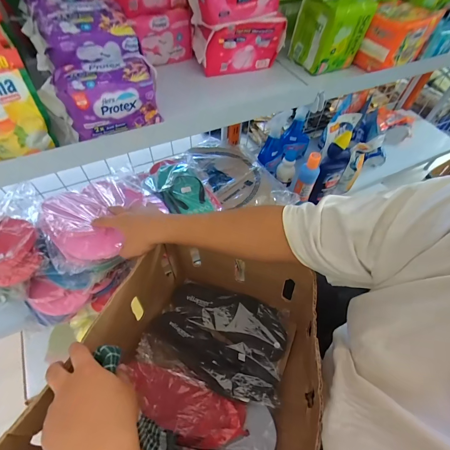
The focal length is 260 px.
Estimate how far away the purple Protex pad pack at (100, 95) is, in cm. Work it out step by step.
Endpoints: (40, 99), (155, 76)
Actual span ≈ 14.5 cm
Span in the image = √((155 - 40)² + (99 - 76)²) = 117 px
Depth = focal length · actual span / span in the image = 260 · 14.5 / 117 = 32.2 cm
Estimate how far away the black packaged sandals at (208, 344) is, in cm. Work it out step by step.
Endpoints: (151, 322), (281, 359)
Actual span ≈ 25.9 cm
Span in the image = √((281 - 151)² + (359 - 322)²) = 135 px
Depth = focal length · actual span / span in the image = 260 · 25.9 / 135 = 49.9 cm
